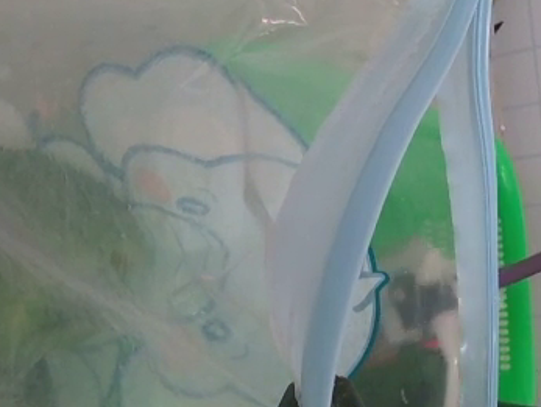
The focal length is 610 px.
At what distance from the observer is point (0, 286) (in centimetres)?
31.1

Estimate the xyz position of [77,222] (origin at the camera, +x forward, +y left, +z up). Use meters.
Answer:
(0.335, 0.103, -0.010)

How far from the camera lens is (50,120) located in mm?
345

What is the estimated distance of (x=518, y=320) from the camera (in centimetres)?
49.4

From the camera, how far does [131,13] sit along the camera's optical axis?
0.383 meters

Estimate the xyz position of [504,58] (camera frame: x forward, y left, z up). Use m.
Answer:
(0.831, -0.327, 0.202)

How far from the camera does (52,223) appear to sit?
33.0cm

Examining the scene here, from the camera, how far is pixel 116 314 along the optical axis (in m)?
0.323

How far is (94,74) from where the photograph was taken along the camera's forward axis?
0.363m

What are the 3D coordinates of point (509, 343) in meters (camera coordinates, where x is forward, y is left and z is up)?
(0.495, -0.199, -0.117)

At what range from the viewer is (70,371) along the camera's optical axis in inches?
12.41

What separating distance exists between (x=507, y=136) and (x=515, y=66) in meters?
0.098

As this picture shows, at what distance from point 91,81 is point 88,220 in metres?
0.083

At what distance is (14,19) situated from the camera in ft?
1.081
